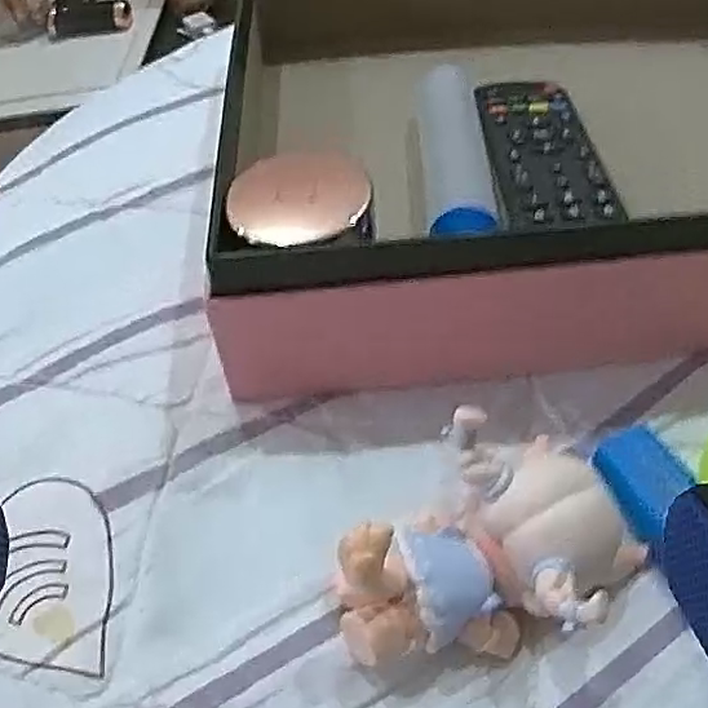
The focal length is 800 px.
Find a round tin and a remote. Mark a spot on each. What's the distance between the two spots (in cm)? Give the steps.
Round tin: at (300, 197), depth: about 24.2 cm
Remote: at (540, 168), depth: about 30.0 cm
Offset across the image: about 9.2 cm
Depth offset = 30.0 - 24.2 = 5.8 cm
Total distance = sqrt(offset across the image^2 + depth offset^2) = sqrt(9.2^2 + 5.8^2) = 10.9 cm
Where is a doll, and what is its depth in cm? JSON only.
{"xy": [478, 562], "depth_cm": 18.3}
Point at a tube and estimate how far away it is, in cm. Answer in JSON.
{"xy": [454, 149], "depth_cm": 30.3}
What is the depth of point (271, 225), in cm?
23.4
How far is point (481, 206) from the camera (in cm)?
27.8
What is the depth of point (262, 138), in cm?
34.2
